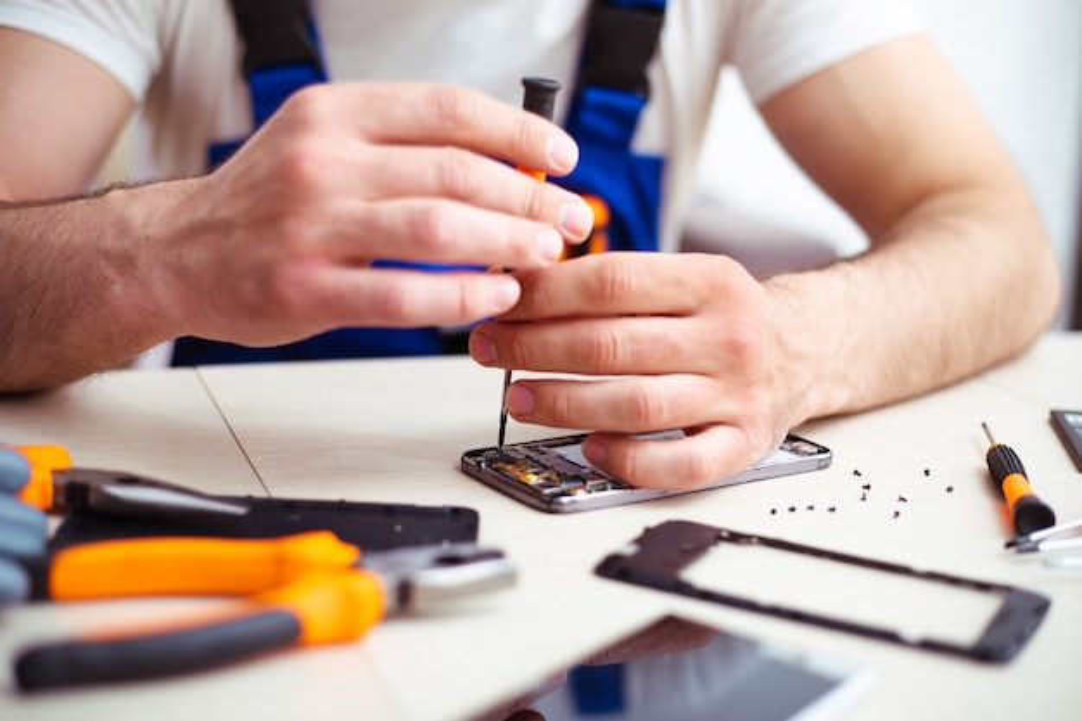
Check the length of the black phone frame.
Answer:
around 14.0 cm
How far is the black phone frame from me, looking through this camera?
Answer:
60.7 cm from the camera.
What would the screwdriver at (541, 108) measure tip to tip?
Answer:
Probably 13.2 cm.
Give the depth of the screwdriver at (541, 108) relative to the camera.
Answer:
64.1 cm, roughly.
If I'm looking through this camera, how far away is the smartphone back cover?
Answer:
The camera is 58.5 cm from the smartphone back cover.
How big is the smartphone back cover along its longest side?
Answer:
13.9 cm, roughly.
